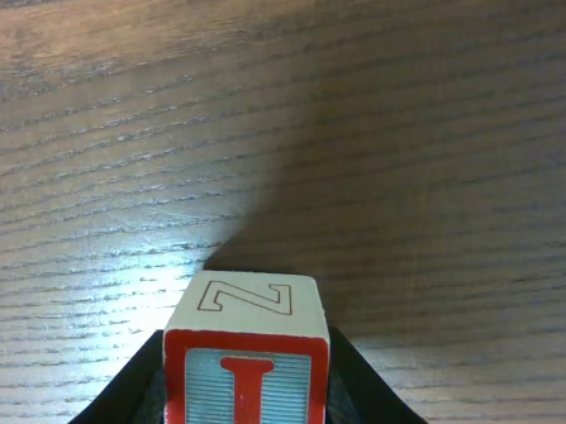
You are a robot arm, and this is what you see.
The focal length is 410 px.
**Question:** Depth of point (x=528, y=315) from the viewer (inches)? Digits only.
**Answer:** 3.9

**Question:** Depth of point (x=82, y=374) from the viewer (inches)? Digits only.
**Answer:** 4.4

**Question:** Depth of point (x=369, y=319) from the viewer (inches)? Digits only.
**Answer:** 4.0

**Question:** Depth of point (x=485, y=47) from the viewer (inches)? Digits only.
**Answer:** 3.5

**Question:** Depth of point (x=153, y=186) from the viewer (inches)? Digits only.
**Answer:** 3.9

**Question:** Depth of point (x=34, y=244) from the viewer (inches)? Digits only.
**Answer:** 4.2

